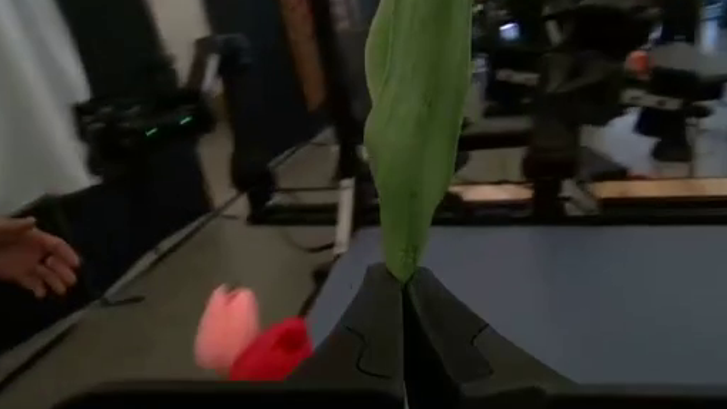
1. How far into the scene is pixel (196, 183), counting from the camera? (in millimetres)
3168
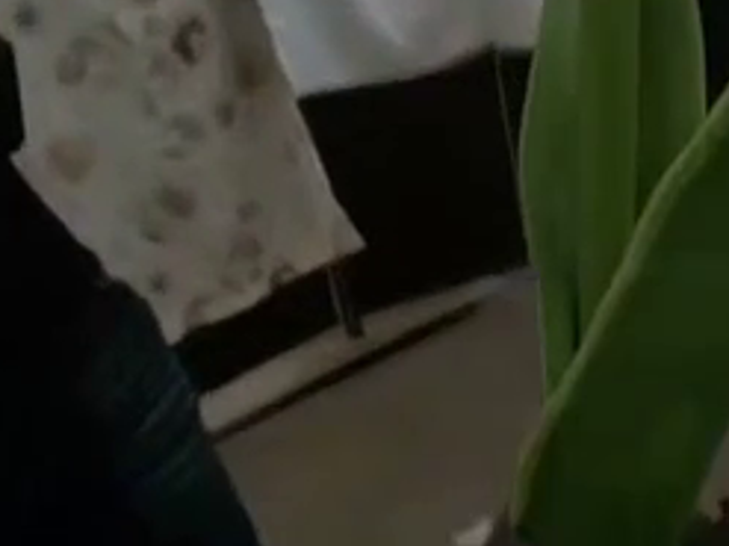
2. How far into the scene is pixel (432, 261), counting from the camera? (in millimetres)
2526
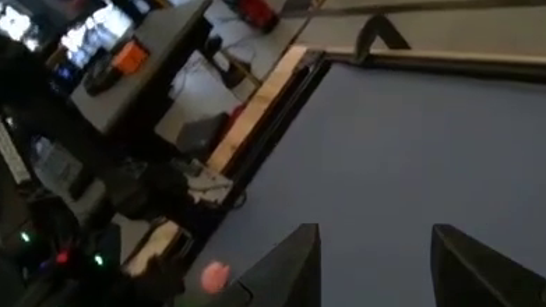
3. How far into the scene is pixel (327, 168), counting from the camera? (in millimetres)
669
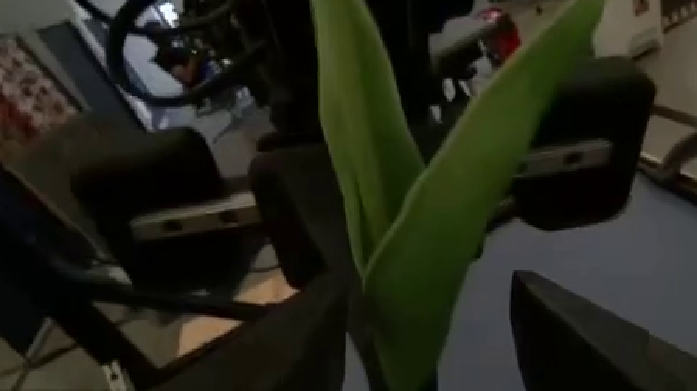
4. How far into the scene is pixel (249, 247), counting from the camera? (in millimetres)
193
